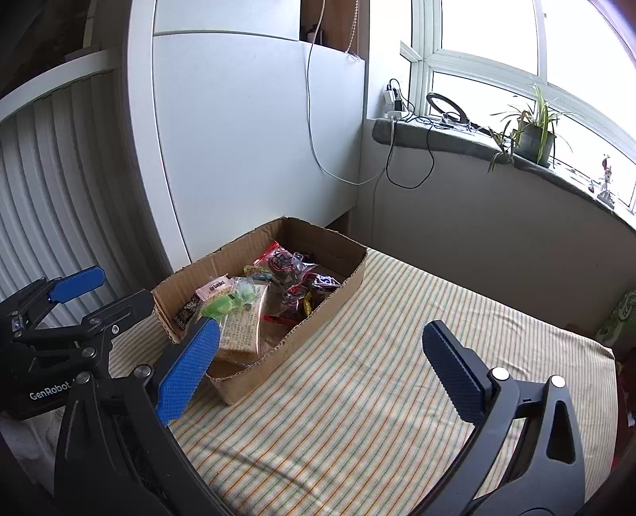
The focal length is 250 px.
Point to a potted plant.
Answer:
(533, 135)

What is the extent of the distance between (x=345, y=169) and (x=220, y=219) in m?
0.444

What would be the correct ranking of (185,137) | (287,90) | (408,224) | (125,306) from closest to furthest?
(125,306) → (185,137) → (287,90) → (408,224)

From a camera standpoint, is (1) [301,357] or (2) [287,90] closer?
(1) [301,357]

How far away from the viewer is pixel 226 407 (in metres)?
0.202

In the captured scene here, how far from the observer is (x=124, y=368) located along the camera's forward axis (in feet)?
0.703

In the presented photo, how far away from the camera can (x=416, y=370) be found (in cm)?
24.6

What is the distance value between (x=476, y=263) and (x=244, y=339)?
722 millimetres

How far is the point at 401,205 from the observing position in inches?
29.49

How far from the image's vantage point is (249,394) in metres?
0.220

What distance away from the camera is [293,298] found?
11.48 inches

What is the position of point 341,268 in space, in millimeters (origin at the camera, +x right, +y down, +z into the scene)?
(34, 27, 373)

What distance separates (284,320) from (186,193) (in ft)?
0.820

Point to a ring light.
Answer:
(445, 105)

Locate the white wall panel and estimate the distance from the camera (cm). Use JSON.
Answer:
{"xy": [247, 158], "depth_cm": 41.8}

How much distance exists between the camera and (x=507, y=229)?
560mm

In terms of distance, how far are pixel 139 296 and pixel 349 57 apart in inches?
28.21

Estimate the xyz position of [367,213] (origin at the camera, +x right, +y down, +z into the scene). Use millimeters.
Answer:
(169, -130, 843)

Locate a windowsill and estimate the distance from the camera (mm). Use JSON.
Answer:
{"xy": [457, 137], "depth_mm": 553}

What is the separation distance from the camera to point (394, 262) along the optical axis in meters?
0.407

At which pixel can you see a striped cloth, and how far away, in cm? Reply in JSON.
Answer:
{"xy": [378, 381], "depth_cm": 23.9}

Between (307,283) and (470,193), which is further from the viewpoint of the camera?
(470,193)
